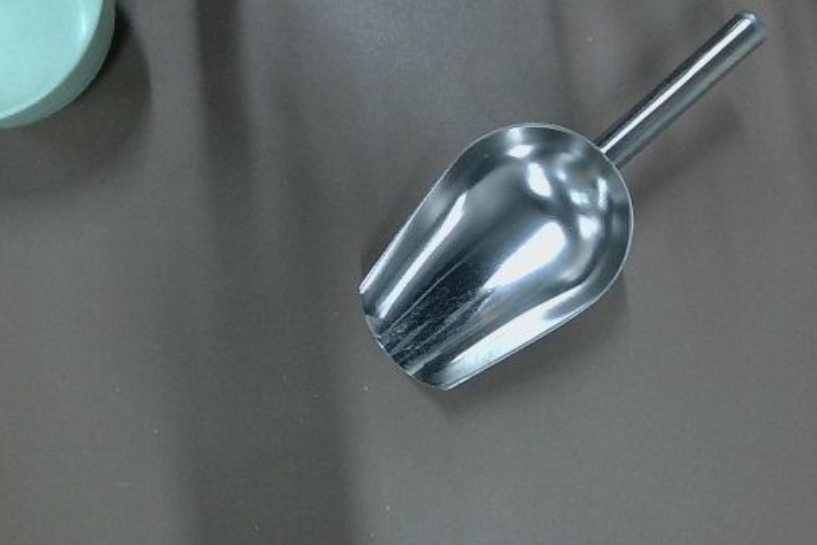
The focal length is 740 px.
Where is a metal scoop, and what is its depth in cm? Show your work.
Location: (516, 241)
Endpoints: (395, 360), (742, 13)
Size in pixels = √((742 − 395)² + (360 − 13)²) = 491 px
Real size ≈ 23.5 cm
Distance from the camera = focal length × real size / size in pixels = 740 × 23.5 / 491 = 35.4 cm
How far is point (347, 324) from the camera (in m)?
0.398
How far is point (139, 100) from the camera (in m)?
0.414
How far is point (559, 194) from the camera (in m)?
0.367
